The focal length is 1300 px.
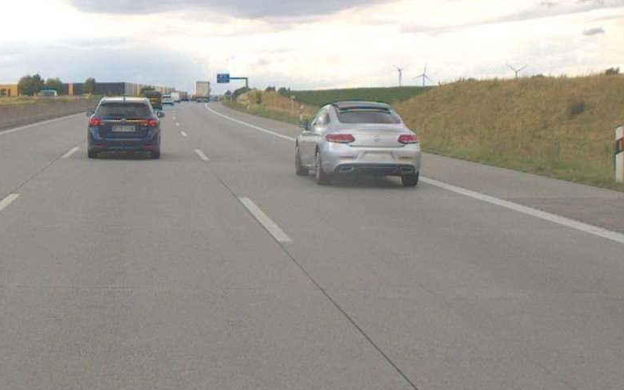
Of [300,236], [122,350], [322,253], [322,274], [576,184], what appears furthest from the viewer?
[576,184]

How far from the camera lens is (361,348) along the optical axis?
814 cm

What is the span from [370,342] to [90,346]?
1761 mm

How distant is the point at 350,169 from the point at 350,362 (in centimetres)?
1358

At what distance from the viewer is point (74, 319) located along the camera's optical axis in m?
8.95

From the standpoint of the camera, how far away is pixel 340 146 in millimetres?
21427

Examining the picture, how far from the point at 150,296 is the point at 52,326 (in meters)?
1.52

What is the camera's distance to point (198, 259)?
40.5 feet

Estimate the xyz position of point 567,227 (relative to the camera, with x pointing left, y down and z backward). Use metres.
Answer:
(-3.05, 0.36, -16.19)

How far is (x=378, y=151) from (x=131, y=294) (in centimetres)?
1143

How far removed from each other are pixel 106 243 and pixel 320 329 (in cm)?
516

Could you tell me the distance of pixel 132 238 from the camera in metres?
14.1

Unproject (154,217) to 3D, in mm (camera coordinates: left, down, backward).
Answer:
(1990, 281, -16435)

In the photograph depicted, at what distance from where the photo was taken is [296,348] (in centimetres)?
812

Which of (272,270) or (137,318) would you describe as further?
(272,270)

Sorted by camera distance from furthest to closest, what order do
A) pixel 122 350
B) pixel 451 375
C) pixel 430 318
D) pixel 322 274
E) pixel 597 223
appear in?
pixel 597 223, pixel 322 274, pixel 430 318, pixel 122 350, pixel 451 375

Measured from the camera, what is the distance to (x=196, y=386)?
7018mm

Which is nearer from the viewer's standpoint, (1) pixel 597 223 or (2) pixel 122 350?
(2) pixel 122 350

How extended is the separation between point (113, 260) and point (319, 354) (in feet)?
15.4

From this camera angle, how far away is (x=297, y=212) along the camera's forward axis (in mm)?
17698

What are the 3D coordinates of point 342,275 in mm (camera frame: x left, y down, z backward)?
(-252, 660, -11508)

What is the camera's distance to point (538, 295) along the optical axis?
10.6m

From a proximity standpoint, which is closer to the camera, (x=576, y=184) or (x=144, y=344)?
(x=144, y=344)
